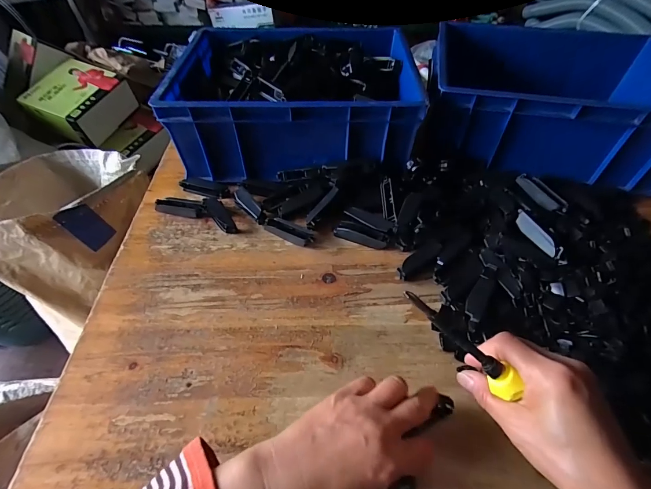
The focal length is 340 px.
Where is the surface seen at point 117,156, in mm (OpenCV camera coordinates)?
(-465, -197, 766)

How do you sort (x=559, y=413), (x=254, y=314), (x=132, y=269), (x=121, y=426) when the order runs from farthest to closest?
(x=132, y=269), (x=254, y=314), (x=121, y=426), (x=559, y=413)

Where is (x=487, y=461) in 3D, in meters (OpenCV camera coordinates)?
(0.132, 0.177, 0.279)

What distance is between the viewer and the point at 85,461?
0.281 meters

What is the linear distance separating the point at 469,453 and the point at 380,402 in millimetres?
107

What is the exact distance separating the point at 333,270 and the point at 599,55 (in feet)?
2.072

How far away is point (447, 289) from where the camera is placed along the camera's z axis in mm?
374

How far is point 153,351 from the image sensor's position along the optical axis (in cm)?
34.1

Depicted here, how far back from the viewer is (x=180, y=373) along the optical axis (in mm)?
327

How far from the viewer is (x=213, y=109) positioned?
411 millimetres

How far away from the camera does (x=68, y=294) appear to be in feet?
2.242

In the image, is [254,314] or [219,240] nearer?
[254,314]

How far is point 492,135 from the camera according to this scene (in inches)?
18.50

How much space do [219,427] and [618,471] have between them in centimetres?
28.0

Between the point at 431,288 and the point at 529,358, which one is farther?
the point at 431,288

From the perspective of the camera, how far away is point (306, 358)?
33.6cm

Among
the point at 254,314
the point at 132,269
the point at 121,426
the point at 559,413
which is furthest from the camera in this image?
the point at 132,269

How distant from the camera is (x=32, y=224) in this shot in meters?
0.553

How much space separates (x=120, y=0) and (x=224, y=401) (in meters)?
1.975

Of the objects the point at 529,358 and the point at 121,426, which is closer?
the point at 529,358

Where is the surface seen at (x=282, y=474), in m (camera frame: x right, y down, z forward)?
(-0.027, 0.145, 0.215)

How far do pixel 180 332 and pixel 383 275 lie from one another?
0.754 feet

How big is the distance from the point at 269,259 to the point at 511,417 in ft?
0.943
